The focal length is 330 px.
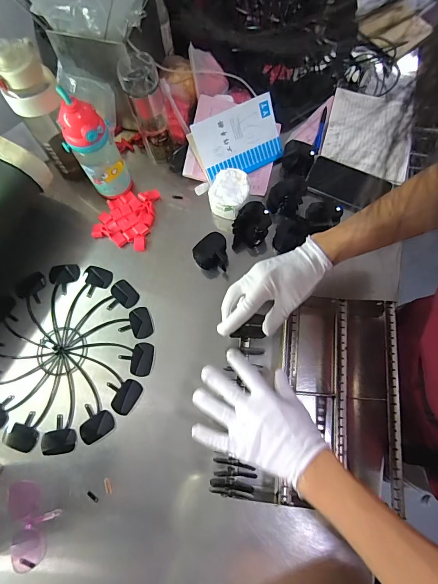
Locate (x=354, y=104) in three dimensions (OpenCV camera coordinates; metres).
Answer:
(0.300, -0.415, 0.727)

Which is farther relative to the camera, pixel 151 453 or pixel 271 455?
pixel 151 453

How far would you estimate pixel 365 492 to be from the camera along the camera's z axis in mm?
360

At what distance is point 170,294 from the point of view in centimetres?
63.3

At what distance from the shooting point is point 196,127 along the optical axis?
24.64 inches

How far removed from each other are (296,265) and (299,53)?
606mm

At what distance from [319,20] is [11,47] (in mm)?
660

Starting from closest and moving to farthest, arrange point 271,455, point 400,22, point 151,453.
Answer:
point 271,455 → point 151,453 → point 400,22

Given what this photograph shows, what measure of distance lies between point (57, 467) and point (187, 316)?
325mm

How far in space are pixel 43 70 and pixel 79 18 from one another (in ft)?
0.33

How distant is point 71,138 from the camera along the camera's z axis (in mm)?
538

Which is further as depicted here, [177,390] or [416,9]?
[416,9]

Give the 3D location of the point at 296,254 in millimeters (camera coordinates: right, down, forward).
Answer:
(108, -53, 456)

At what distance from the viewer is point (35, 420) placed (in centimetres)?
56.0

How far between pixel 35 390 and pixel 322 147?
0.72 metres

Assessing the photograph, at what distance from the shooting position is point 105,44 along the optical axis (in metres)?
0.57

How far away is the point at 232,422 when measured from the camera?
0.43 m

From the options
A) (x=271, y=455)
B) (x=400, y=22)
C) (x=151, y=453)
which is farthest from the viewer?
(x=400, y=22)

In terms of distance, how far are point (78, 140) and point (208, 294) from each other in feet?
1.13

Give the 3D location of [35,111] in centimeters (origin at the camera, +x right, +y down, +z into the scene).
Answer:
(-29.9, -29.5, 53.5)

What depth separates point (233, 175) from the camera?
0.63m

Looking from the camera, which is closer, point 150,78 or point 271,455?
point 271,455

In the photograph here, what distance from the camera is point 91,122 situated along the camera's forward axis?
53.3 centimetres
